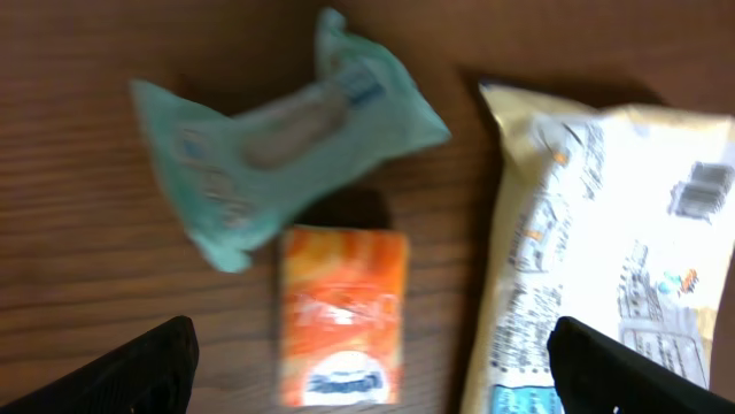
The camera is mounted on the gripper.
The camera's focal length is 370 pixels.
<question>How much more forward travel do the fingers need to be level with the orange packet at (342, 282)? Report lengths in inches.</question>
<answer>Roughly 2.0 in ahead of the tips.</answer>
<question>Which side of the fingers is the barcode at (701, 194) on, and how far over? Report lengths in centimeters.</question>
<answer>About 14.3 cm to the right, I think.</answer>
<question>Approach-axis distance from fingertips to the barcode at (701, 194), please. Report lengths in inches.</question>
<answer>Close to 2.9 in.</answer>
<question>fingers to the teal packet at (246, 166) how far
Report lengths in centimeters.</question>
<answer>About 7.9 cm.</answer>
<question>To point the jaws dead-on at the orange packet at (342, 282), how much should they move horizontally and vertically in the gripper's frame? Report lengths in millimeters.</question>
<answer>Go 10 mm to the left and 21 mm down.</answer>
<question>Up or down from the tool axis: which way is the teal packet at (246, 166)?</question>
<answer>In the gripper's own frame, pointing straight at the teal packet at (246, 166) requires the gripper to move up.</answer>
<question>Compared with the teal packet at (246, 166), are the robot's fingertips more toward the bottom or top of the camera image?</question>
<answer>The robot's fingertips are nearer the bottom of the camera image than the teal packet at (246, 166).</answer>
